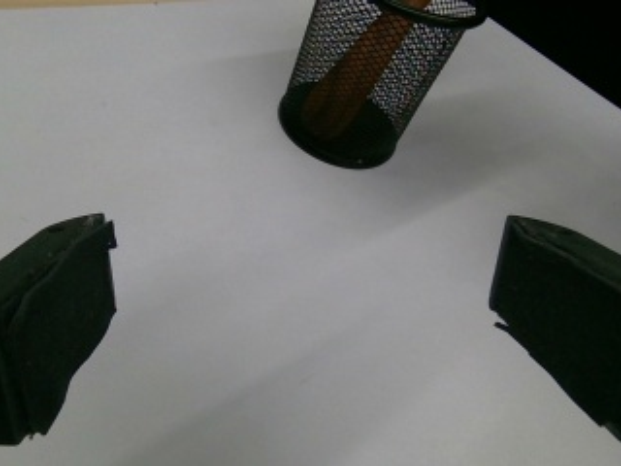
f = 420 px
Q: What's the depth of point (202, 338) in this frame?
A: Looks like 17.0 cm.
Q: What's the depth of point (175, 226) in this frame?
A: Looks like 19.9 cm.
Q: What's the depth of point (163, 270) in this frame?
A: Looks like 18.3 cm.
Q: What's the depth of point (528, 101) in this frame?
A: Looks like 40.3 cm.
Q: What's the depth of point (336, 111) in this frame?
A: Looks like 24.1 cm.
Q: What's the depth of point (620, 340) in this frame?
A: Looks like 6.5 cm.
